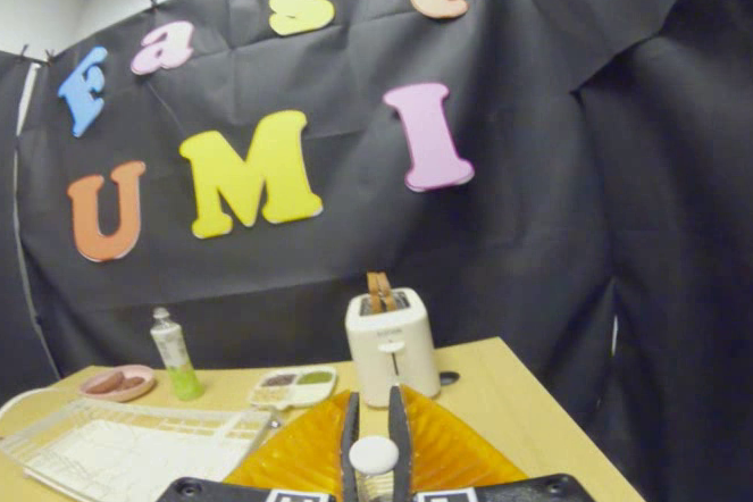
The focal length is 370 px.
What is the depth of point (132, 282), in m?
0.765
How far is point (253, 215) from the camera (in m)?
0.775
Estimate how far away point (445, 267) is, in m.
0.788
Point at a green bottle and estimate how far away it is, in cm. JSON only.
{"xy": [168, 337], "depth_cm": 56.5}
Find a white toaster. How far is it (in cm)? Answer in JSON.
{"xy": [391, 340], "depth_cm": 50.3}
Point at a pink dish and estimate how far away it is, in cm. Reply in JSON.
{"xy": [108, 383], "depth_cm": 59.7}
